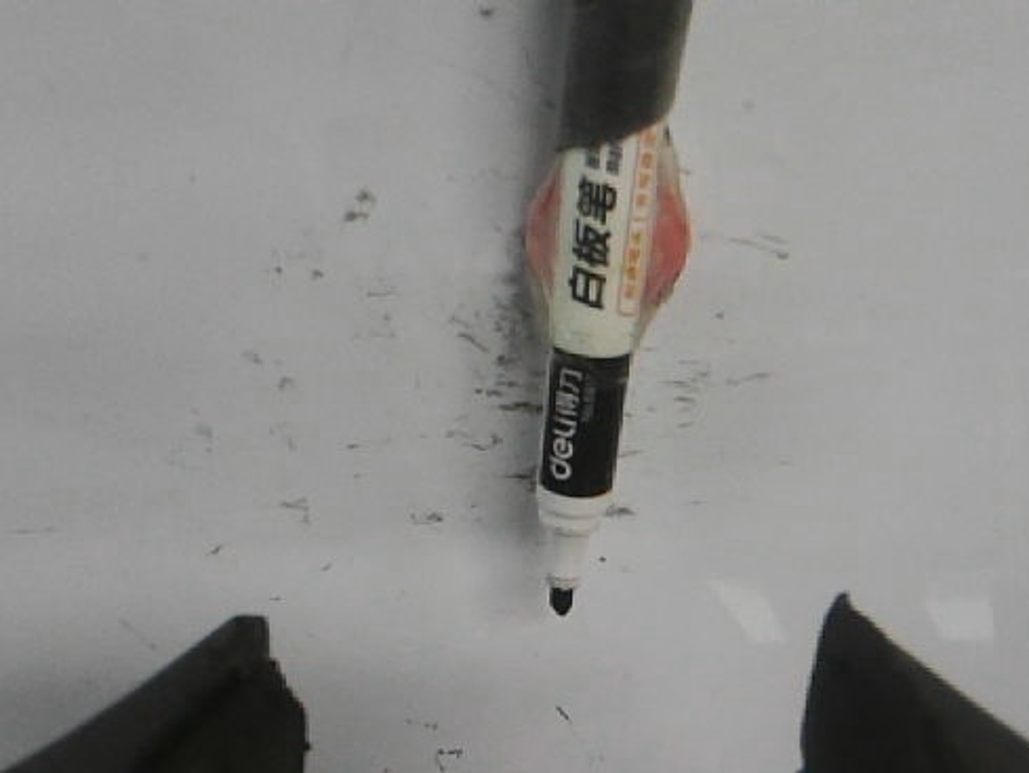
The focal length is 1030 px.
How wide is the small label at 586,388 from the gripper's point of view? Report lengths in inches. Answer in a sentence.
It measures about 0.5 in.
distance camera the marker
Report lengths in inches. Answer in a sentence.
The camera is 6.6 in from the marker.
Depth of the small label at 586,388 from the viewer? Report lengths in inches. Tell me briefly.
About 7.1 in.
